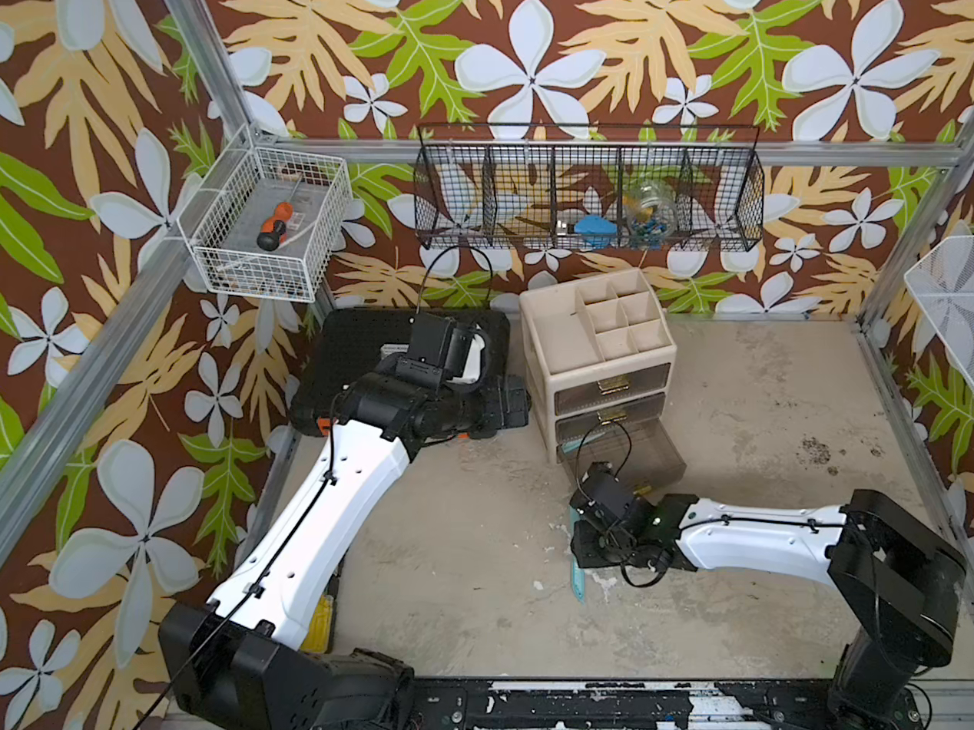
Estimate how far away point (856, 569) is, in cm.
46.1
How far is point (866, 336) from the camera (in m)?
1.265
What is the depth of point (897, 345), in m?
1.176
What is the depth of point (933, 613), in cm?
46.0
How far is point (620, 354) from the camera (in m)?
0.849
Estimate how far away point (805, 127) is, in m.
0.934
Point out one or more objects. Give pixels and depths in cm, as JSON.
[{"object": "blue item in basket", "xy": [595, 229], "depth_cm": 96.9}]
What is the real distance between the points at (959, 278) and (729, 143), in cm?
47.3
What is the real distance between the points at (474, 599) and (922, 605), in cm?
61.7
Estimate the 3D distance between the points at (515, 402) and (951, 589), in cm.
47.4
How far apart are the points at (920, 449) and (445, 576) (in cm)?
91.1
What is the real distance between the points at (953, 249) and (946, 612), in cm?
78.5
